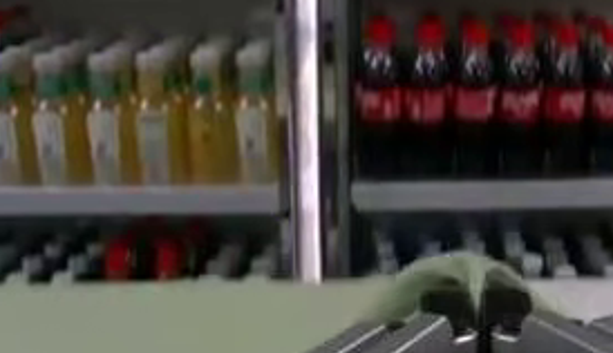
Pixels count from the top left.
Distance, the spot at (83, 224) to the spot at (110, 329) (cm)?
=> 94.0 cm.
What's the camera depth reading for the spot at (83, 224) (cm)?
=> 144.8 cm.
From this vantage point, how far off is the spot at (271, 97) (cm)?
=> 114.1 cm.
The spot at (271, 97) and the spot at (1, 74): distance (cm)?
=> 38.4 cm.
How far are the spot at (168, 155) and the spot at (562, 10) from each other (cm)?
=> 76.4 cm.
